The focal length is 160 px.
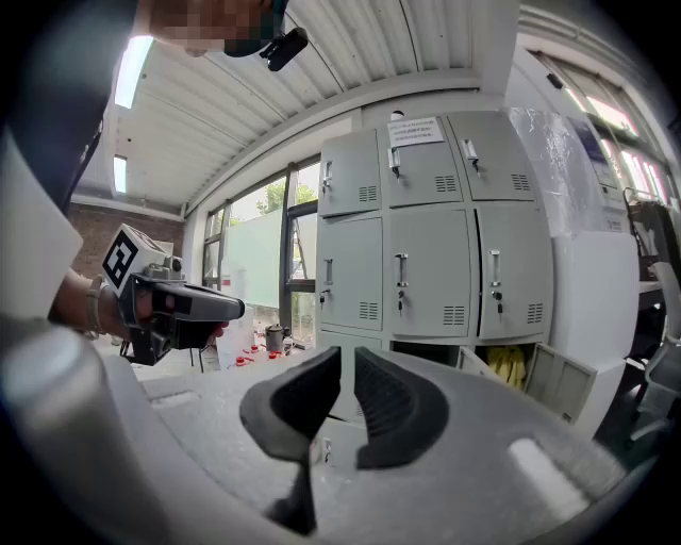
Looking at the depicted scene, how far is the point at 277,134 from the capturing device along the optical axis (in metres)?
1.51

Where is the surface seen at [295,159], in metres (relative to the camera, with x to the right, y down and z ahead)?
(-0.622, -1.457, 1.842)

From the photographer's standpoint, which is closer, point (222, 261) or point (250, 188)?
point (222, 261)

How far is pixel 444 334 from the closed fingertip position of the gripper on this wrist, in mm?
515

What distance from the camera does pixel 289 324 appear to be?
175.9 cm

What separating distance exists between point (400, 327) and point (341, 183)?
617mm

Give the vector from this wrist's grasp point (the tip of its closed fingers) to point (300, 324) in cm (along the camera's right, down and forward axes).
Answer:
(-47.3, 58.8, 165.8)

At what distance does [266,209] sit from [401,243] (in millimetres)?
2296

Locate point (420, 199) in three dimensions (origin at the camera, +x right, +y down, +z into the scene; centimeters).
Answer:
(28.0, -24.6, 51.1)

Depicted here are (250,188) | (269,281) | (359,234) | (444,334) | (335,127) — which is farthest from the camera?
(250,188)

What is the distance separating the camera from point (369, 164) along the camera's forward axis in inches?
23.78

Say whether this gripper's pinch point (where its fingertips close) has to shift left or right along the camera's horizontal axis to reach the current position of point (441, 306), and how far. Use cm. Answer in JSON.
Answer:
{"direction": "right", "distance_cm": 32.8}

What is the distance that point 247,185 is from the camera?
237.2cm

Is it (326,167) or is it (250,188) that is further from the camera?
(250,188)

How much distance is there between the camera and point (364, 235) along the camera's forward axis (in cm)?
60.7

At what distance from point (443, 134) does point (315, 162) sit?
1.70 metres

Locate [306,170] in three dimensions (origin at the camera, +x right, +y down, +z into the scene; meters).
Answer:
(-0.456, -1.270, 1.864)

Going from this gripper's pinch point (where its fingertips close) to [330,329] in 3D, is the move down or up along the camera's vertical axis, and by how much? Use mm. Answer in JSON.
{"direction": "down", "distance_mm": 203}

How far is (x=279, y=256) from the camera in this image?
1.95 metres

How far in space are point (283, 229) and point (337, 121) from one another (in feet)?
4.31

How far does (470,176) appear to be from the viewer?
16.92 inches

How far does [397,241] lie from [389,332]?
0.33 m

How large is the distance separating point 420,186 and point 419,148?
182mm

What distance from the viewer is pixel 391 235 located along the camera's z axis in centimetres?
54.2

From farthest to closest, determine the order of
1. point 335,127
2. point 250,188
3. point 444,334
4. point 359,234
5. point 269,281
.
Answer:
point 250,188 → point 269,281 → point 335,127 → point 359,234 → point 444,334

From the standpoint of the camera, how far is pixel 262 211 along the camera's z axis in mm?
2248
